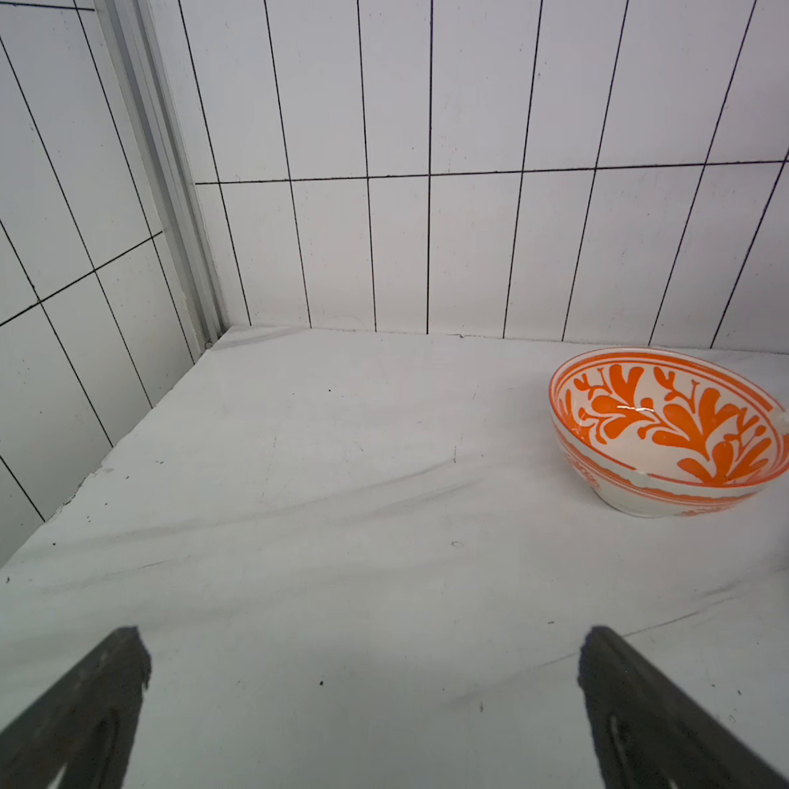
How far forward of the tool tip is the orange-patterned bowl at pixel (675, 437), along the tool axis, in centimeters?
16.8

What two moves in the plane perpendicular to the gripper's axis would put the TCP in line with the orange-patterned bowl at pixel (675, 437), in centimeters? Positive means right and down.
[20.4, 5.6]

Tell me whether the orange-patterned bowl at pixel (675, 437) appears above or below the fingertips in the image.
above

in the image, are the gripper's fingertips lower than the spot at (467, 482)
yes

